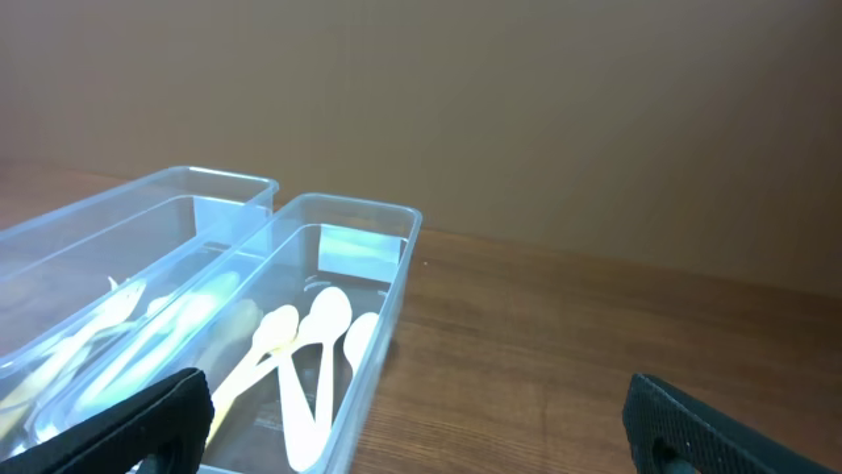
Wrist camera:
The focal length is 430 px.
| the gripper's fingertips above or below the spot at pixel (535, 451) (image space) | above |
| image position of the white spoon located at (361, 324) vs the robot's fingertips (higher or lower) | higher |
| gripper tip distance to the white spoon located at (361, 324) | 30.0 cm |
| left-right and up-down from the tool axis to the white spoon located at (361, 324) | 5.2 cm left, 16.3 cm down |
